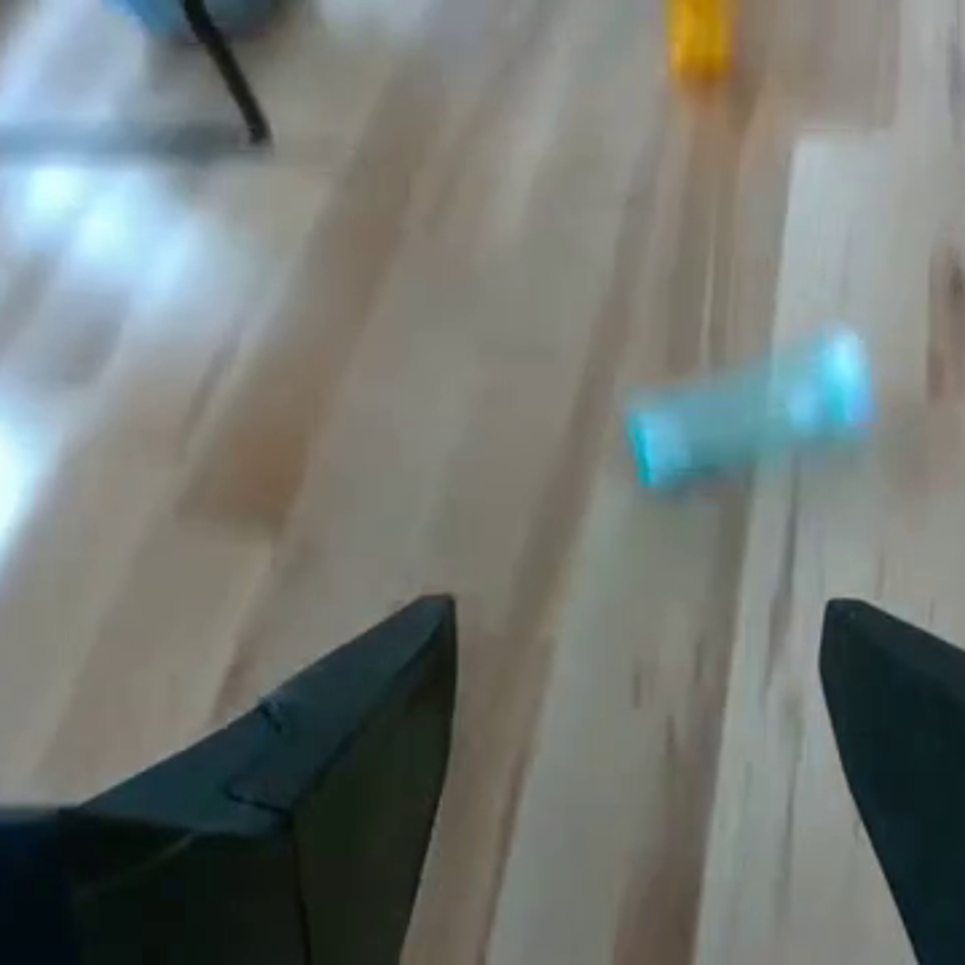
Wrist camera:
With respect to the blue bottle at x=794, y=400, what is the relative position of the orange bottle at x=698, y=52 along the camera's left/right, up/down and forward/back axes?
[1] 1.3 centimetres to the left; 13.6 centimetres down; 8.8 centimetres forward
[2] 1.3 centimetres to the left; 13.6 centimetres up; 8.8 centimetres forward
2
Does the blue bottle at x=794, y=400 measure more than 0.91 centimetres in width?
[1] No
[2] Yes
2
